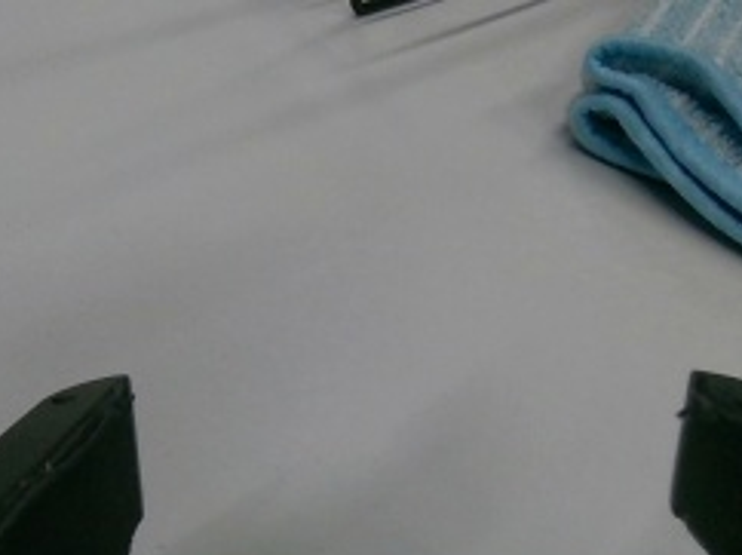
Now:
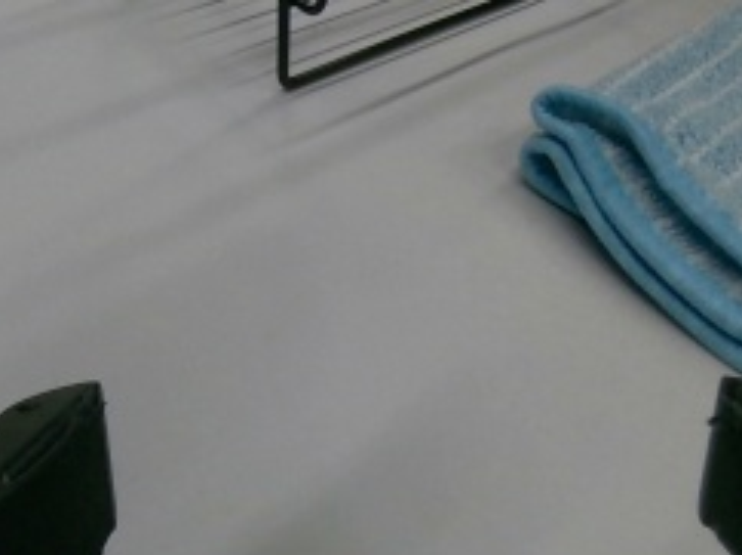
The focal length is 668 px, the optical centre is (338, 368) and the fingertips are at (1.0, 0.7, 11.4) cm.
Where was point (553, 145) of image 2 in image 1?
[614, 100]
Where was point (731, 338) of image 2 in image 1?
out of view
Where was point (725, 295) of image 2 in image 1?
out of view
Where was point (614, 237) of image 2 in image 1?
[698, 190]
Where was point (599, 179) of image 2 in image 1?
[672, 130]
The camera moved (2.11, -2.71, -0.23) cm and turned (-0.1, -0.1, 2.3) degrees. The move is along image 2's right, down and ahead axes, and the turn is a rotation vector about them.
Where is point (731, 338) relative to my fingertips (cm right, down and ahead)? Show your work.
Same point in image 1: out of view, so can't triangulate
Depth by eye ≈ 19.1 cm
Right of the camera = (x − centre x) × depth / focal length = (731 − 338) × 19.1 / 668 = 11.2 cm
Down from the camera = (y − centre y) × depth / focal length = (338 − 368) × 19.1 / 668 = -0.9 cm
Offset = (right, down, depth) − fingertips = (11.2, -0.9, 19.1) − (1.0, 0.7, 11.4) = (10.2, -1.6, 7.7) cm
Is that point where the fingertips would close? no
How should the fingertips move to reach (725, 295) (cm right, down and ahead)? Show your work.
Same point in image 1: out of view, so can't triangulate
Depth by eye ≈ 18.9 cm
Right of the camera = (x − centre x) × depth / focal length = (725 − 338) × 18.9 / 668 = 10.9 cm
Down from the camera = (y − centre y) × depth / focal length = (295 − 368) × 18.9 / 668 = -2.1 cm
Offset = (right, down, depth) − fingertips = (10.9, -2.1, 18.9) − (1.0, 0.7, 11.4) = (9.9, -2.8, 7.5) cm
Is that point where the fingertips would close? no
